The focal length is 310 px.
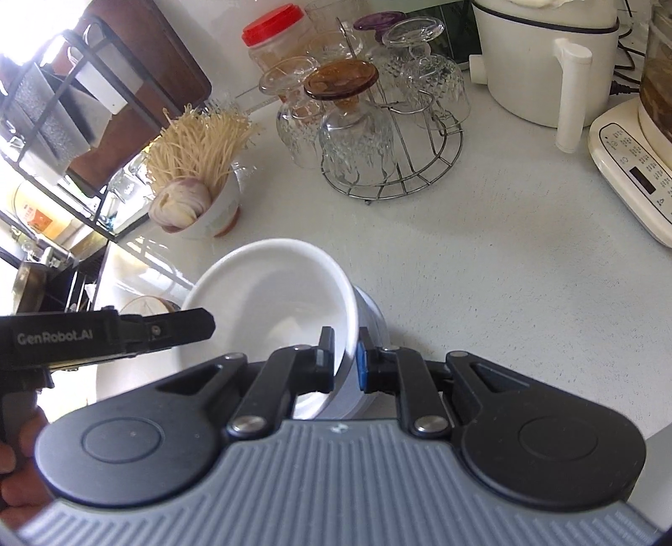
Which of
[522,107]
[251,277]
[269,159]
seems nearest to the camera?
[251,277]

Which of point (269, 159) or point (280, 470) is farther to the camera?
point (269, 159)

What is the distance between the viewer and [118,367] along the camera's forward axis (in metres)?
0.35

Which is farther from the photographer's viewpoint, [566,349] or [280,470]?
[566,349]

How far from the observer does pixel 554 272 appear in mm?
211

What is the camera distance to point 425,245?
270 mm

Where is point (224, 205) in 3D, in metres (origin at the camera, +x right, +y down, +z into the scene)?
(-0.130, -0.060, 0.328)

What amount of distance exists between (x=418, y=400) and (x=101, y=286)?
646mm

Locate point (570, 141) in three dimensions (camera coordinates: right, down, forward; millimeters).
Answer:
(217, -110, 218)

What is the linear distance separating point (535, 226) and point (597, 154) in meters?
0.10

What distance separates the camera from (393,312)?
25.4cm

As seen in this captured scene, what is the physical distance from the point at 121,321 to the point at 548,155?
0.37 meters

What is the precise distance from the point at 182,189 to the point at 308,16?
0.29 meters

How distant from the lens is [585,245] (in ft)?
0.68

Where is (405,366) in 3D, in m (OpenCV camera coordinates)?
(0.019, 0.031, 0.085)

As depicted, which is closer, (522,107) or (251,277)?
(251,277)

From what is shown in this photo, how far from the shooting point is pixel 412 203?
0.30m

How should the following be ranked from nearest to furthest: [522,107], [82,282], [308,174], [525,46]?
[525,46]
[522,107]
[308,174]
[82,282]

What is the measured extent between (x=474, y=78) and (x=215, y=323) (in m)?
0.38

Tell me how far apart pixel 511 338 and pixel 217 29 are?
22.13 inches

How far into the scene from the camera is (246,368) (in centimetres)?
8.8

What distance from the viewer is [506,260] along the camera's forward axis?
23.4 cm

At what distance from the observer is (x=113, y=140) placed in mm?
419
